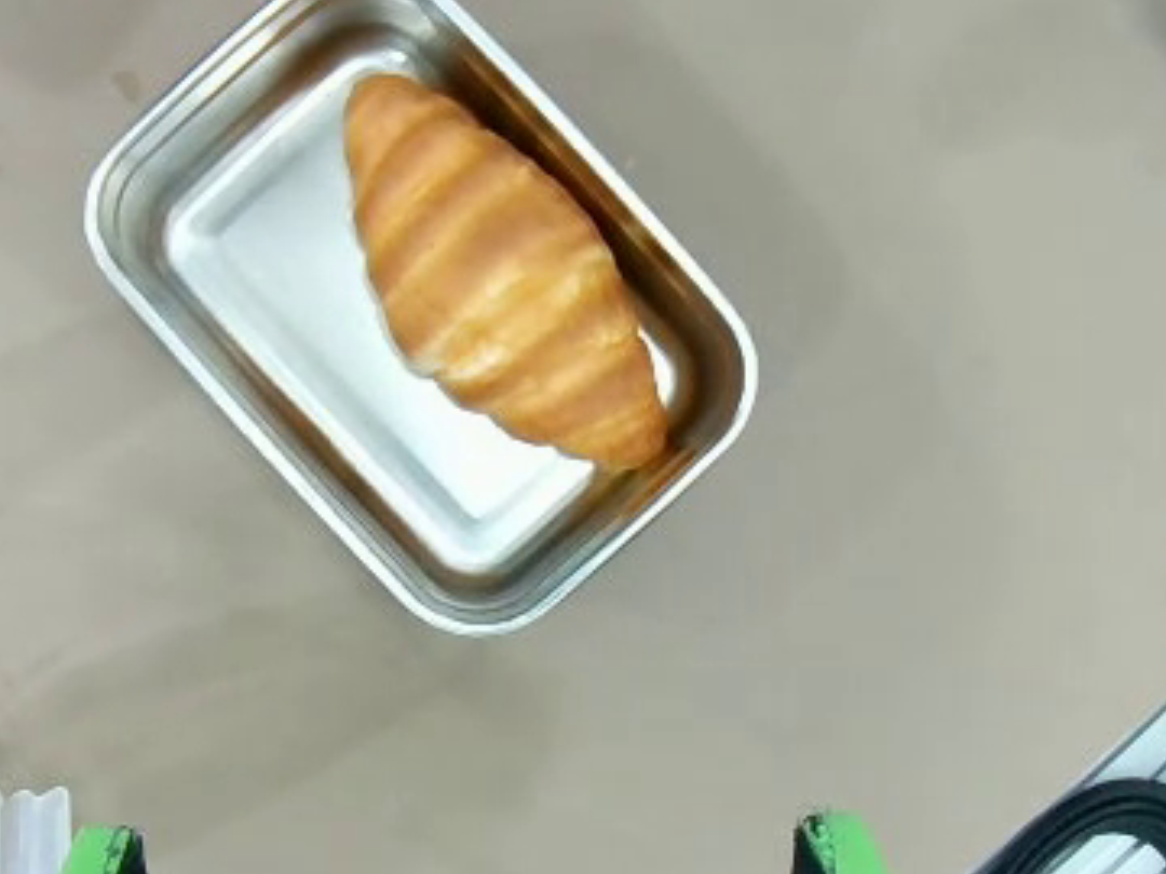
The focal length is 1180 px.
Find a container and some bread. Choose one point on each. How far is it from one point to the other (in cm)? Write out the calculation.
Container: pixel (221, 205), depth ≈ 37.7 cm
Bread: pixel (503, 292), depth ≈ 33.5 cm
Offset in the image plane ≈ 9.8 cm
Depth offset = 37.7 - 33.5 = 4.2 cm
Straight-line distance = √(offset in the image plane² + depth offset²) = √(9.8² + 4.2²) = 10.7 cm
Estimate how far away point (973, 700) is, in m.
0.39
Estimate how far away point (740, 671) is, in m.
0.39
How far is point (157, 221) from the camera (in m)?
0.37
